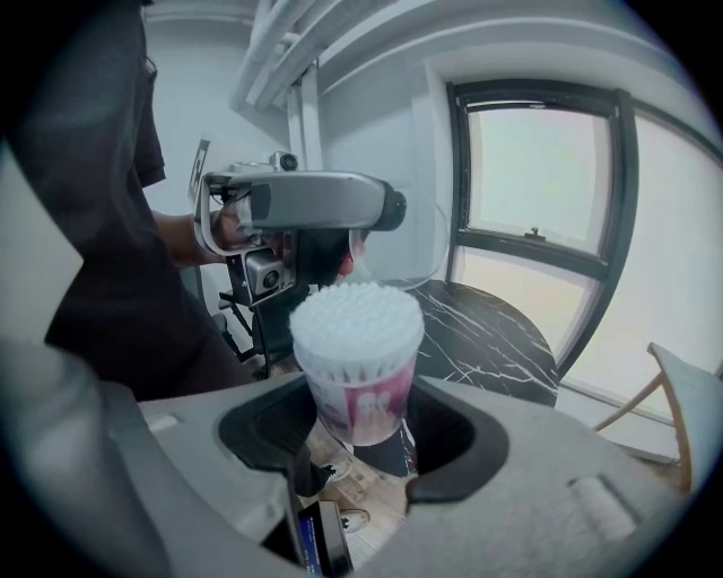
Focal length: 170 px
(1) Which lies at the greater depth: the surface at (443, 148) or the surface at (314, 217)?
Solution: the surface at (443, 148)
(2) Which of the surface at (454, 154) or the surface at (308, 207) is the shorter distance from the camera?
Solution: the surface at (308, 207)
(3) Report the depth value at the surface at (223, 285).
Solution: 39.9 inches
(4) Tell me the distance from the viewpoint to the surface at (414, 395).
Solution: 3.0 inches
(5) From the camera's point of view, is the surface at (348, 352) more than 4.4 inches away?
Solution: no
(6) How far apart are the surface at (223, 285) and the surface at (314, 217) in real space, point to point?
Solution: 53.5 inches
